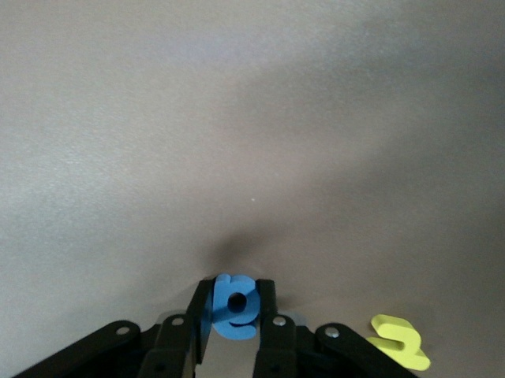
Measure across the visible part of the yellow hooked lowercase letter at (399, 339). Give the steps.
Real span: about 3.8 cm
Endpoints: (372, 319), (430, 362)
Span in pixels = sqrt((430 - 372)^2 + (362 - 319)^2) = 72 px
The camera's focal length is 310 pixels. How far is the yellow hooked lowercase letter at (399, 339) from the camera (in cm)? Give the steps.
Depth = focal length * real span / span in pixels = 310 * 3.8 / 72 = 16.4 cm
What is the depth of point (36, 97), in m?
0.136
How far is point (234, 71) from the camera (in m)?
0.135
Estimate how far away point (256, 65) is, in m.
0.135
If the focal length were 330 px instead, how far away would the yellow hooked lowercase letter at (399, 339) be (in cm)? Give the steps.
Depth = focal length * real span / span in pixels = 330 * 3.8 / 72 = 17.4 cm
